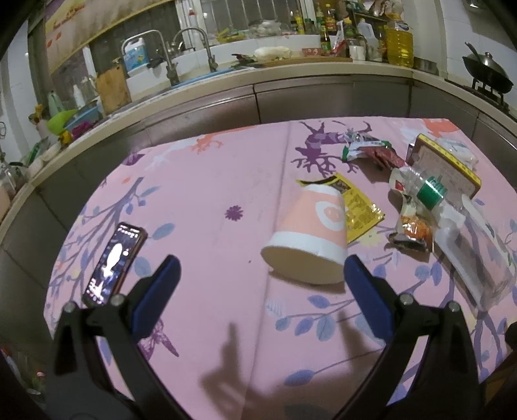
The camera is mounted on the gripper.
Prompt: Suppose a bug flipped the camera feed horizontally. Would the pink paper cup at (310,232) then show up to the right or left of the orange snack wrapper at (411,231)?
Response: right

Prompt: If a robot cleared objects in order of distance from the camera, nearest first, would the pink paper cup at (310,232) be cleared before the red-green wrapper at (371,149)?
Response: yes

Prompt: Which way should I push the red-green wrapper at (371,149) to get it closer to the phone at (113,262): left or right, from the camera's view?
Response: left

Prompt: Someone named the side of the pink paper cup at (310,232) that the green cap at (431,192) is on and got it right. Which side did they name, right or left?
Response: right

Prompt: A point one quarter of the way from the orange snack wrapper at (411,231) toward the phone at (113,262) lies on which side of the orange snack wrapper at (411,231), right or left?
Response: left

